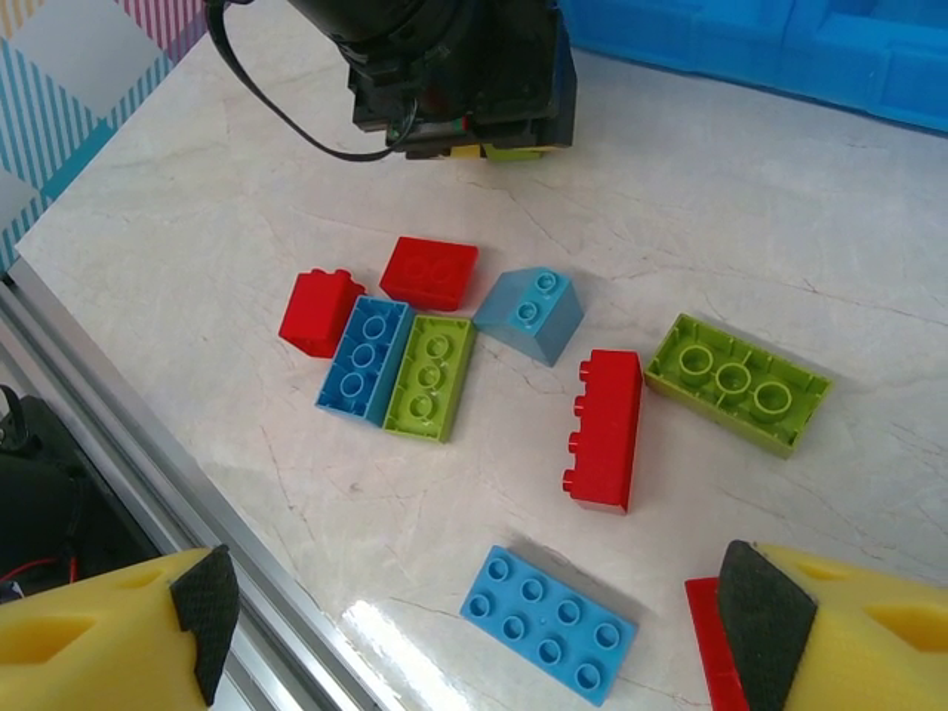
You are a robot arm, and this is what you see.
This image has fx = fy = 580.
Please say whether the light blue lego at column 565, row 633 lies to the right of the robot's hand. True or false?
true

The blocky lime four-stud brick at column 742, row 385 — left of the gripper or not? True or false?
false

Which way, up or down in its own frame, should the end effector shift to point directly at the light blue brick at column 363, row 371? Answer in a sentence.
For pointing at the light blue brick at column 363, row 371, the required vertical shift in the gripper's frame is down.

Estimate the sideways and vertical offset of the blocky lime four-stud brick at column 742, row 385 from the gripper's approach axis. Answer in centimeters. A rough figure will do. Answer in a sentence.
Move the gripper 11 centimetres to the right and 4 centimetres down.

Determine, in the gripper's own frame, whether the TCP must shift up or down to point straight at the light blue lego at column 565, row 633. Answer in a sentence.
In gripper coordinates, the vertical direction toward the light blue lego at column 565, row 633 is down.

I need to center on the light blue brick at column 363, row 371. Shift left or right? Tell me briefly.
Confirmed: left.

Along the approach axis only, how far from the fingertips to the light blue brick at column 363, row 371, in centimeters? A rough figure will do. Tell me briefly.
20 centimetres in the pointing direction.

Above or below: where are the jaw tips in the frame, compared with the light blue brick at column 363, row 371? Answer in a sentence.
In the frame, the jaw tips are below the light blue brick at column 363, row 371.

